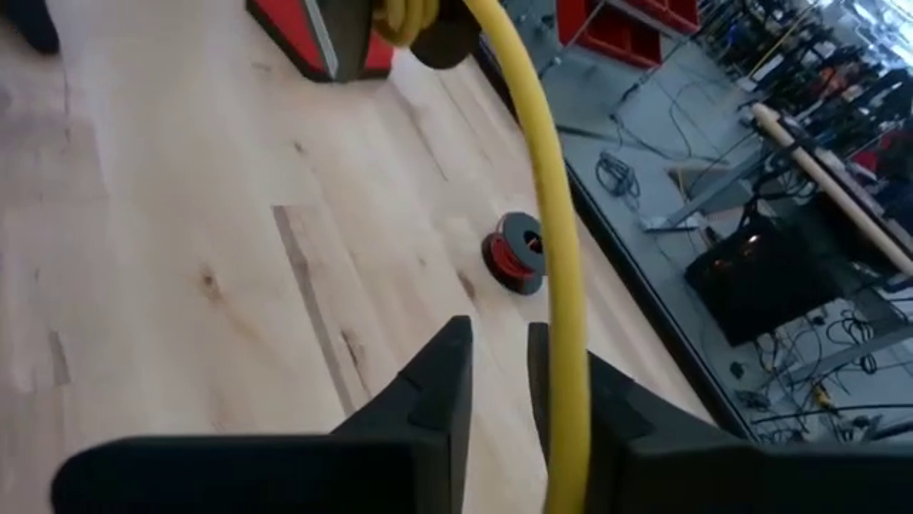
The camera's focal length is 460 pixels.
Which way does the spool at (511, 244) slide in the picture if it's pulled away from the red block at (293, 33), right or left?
right
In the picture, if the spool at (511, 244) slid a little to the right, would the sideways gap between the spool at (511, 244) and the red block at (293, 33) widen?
yes
